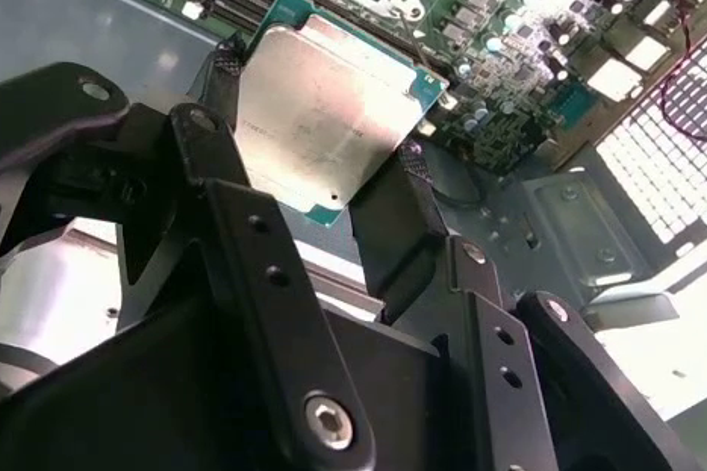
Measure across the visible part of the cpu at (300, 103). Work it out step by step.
Actual span ≈ 4.3 cm
Edges: (240, 67), (388, 156)
Span in pixels = sqrt((388 - 240)^2 + (156 - 67)^2) = 173 px
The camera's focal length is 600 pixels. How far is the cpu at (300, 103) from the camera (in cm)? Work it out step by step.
Depth = focal length * actual span / span in pixels = 600 * 4.3 / 173 = 14.9 cm
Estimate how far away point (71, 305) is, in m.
0.42
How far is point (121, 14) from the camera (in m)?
0.30
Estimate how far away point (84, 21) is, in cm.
28.0
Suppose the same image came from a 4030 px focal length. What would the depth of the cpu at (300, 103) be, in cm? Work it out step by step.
Depth = focal length * actual span / span in pixels = 4030 * 4.3 / 173 = 100.2 cm
